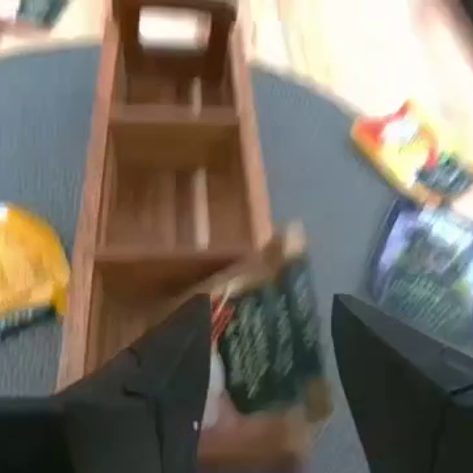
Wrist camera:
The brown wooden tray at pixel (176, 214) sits 13 centimetres from the gripper's fingertips.
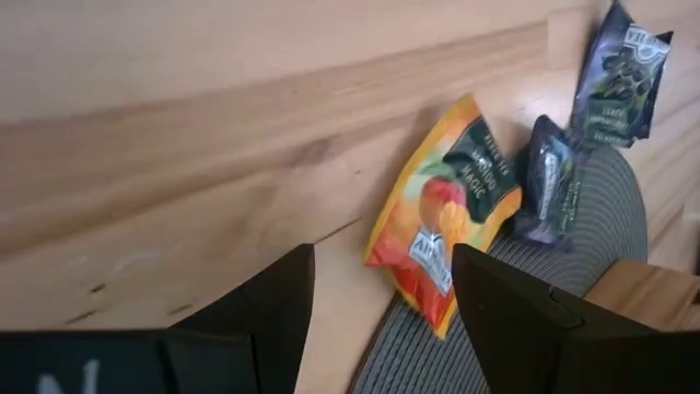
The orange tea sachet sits 5 centimetres from the gripper's fingertips.
